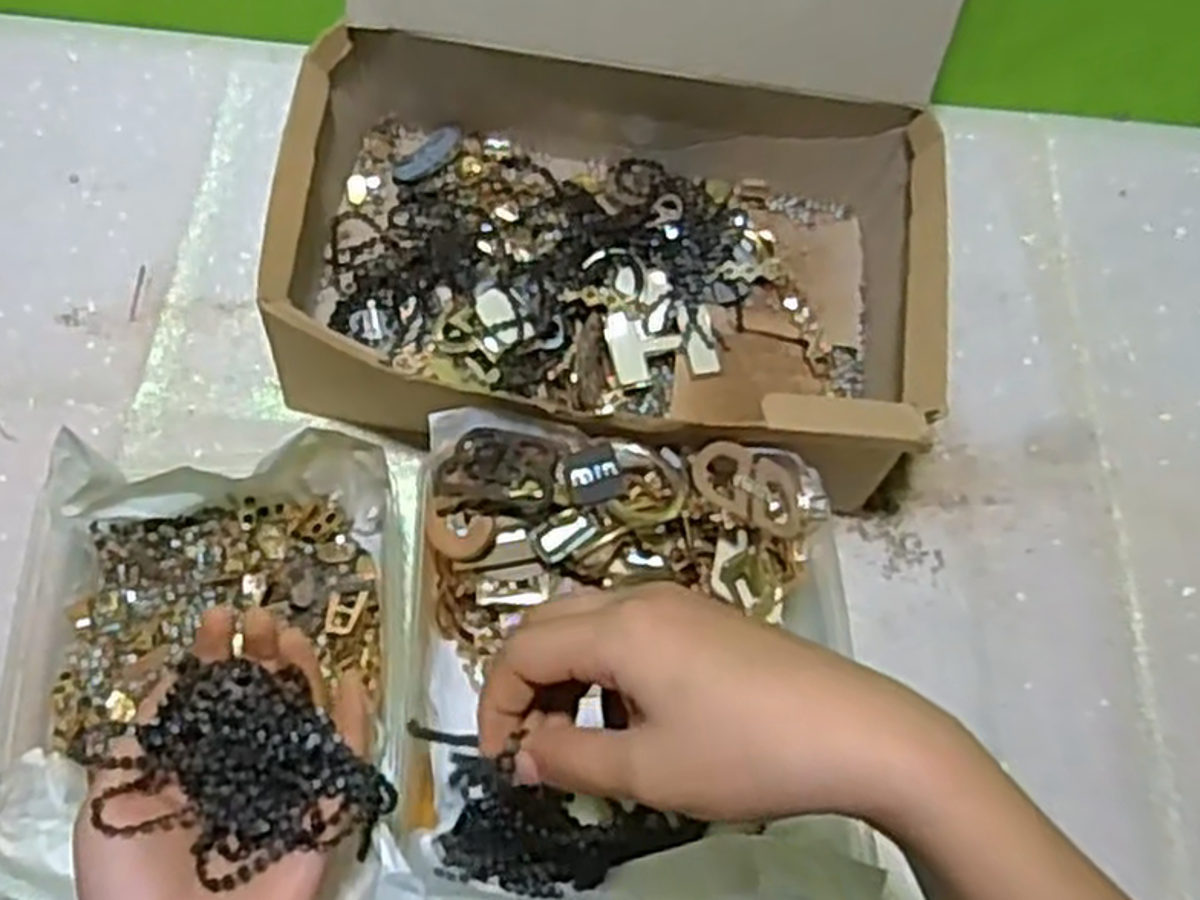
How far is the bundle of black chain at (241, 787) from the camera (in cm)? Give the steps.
Endpoints: (130, 728), (367, 855)
Physical size ~ 9.3 cm
Apparent size = sqrt((367 - 130)**2 + (855 - 728)**2) = 269 px
Focal length ~ 1100 px
Depth = focal length * physical size / apparent size = 1100 * 9.3 / 269 = 38.0 cm
